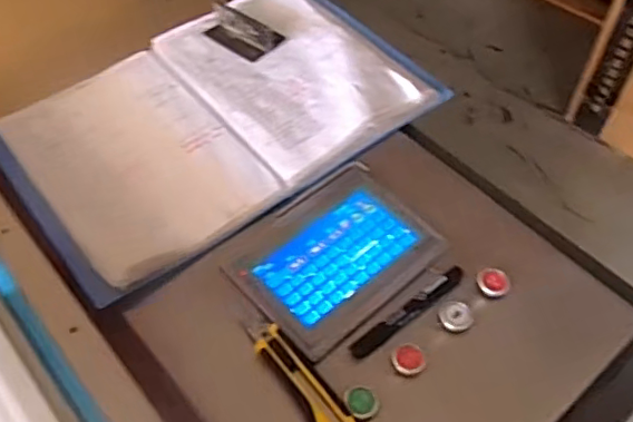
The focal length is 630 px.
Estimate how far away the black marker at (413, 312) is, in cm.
60.6
